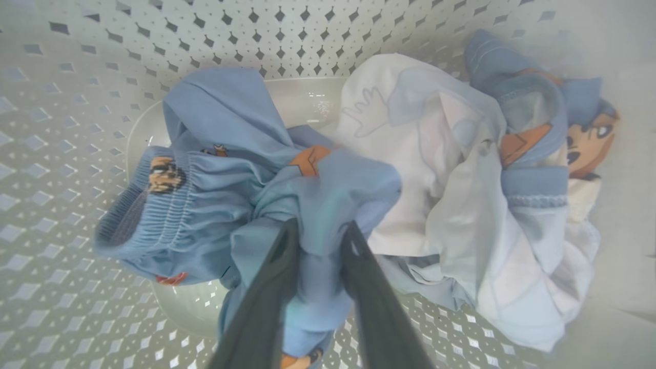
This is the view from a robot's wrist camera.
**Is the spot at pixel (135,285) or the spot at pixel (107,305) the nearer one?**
Looking at the spot at pixel (135,285) and the spot at pixel (107,305), what sits nearer the lens is the spot at pixel (107,305).

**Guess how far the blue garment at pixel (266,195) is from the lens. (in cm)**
Relative to the camera, the blue garment at pixel (266,195) sits at a depth of 11.6 centimeters.

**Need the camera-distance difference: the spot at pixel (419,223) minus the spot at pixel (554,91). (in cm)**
From the viewpoint, the spot at pixel (419,223) is farther than the spot at pixel (554,91) by approximately 4.3 centimeters.

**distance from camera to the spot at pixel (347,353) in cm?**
The picture puts the spot at pixel (347,353) at a depth of 18.8 centimeters.

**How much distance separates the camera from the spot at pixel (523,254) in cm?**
The estimated depth of the spot at pixel (523,254) from the camera is 10.0 centimeters.

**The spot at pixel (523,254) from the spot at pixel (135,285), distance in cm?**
The actual distance between the spot at pixel (523,254) and the spot at pixel (135,285) is close to 20.2 centimeters.

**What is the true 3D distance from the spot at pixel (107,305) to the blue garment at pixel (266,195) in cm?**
As the crow flies, the spot at pixel (107,305) to the blue garment at pixel (266,195) is 10.5 centimeters.

